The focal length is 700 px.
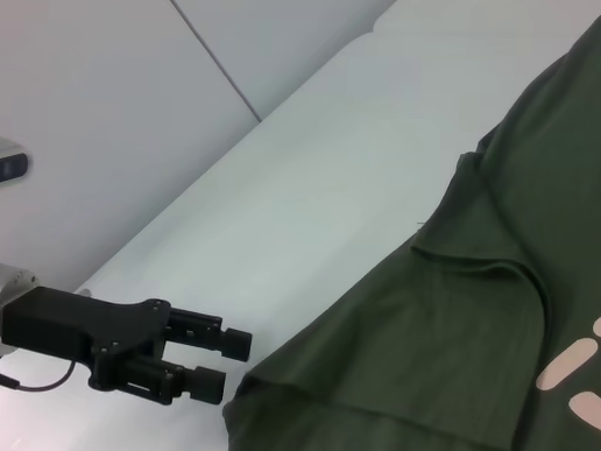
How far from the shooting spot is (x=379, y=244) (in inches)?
19.64

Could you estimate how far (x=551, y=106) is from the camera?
489 millimetres

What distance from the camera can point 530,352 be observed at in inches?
13.95

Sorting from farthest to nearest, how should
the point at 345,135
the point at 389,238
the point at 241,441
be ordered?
the point at 345,135 → the point at 389,238 → the point at 241,441

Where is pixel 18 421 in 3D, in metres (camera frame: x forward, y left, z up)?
(0.617, 0.248, -0.172)

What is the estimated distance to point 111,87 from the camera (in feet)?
2.389

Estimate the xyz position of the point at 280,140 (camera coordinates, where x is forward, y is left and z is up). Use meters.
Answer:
(0.729, 0.021, 0.088)

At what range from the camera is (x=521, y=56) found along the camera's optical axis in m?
0.572

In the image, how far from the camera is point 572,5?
1.918ft

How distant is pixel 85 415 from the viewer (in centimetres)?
56.0

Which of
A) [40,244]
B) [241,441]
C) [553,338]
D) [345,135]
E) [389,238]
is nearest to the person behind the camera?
[553,338]

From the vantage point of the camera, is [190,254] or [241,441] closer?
[241,441]

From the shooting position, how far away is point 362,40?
797mm

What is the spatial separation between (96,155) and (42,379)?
0.238 m

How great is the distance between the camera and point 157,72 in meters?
0.745

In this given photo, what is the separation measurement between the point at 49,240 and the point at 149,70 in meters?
0.212

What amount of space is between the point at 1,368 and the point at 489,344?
52.7 centimetres

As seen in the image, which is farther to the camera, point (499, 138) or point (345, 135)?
point (345, 135)

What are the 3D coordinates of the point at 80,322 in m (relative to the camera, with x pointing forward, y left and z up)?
(0.417, 0.130, -0.058)

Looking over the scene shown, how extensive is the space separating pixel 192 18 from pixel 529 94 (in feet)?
1.262

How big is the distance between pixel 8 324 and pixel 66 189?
35.1 centimetres

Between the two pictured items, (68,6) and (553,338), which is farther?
(68,6)

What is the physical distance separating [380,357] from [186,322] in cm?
13.1
